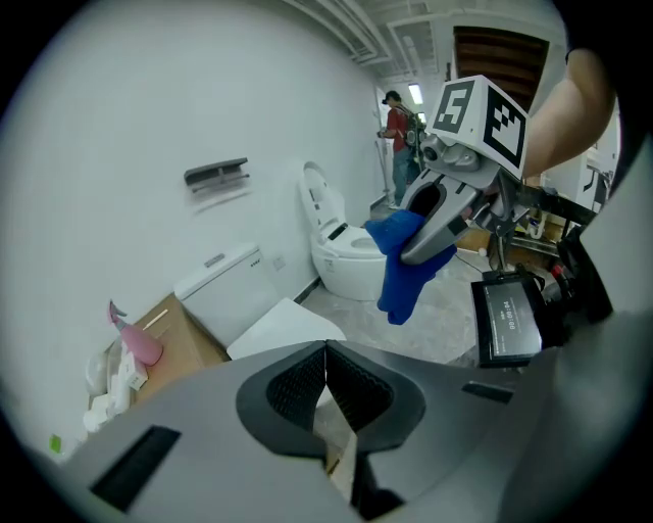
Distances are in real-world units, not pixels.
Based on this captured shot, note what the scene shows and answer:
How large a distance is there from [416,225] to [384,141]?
125.37 inches

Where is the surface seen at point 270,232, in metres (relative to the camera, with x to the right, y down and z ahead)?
(-0.342, -0.193, 0.938)

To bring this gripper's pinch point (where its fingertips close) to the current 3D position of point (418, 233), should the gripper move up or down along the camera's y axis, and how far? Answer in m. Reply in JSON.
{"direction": "up", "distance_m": 0.084}

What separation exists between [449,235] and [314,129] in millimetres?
1411

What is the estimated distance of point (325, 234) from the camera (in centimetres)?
107.3

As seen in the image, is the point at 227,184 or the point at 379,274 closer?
the point at 227,184

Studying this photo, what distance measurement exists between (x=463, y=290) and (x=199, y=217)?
1.884 m

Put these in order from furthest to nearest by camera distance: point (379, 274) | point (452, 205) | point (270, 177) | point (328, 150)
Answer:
1. point (328, 150)
2. point (379, 274)
3. point (270, 177)
4. point (452, 205)

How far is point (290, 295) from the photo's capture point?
118.2 centimetres

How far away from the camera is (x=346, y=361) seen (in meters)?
0.077

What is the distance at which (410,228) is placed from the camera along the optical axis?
0.474 ft

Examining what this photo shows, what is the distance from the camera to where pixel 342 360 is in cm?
8.2

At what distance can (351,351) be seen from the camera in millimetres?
85

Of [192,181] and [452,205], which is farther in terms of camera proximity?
[192,181]

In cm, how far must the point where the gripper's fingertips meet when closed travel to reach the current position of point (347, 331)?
100.4

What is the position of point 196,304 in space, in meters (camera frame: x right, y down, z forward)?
(-0.453, 0.148, 0.444)

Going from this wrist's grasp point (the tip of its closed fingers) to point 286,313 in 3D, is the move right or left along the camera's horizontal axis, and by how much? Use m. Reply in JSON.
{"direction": "left", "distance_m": 0.181}

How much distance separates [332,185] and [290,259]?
69.3 centimetres

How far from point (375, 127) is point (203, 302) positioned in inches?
120.71

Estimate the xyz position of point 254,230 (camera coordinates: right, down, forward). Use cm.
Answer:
(-41.0, -19.0, 84.6)

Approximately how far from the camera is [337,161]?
1349 millimetres

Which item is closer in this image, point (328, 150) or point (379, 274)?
point (379, 274)

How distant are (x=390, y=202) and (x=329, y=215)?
1908mm

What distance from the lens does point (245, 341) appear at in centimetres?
54.8

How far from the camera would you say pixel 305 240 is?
47.32 inches

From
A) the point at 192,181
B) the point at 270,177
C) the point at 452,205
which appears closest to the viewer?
the point at 452,205

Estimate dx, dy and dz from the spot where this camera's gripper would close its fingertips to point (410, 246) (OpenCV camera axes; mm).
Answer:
(81, -70, 39)
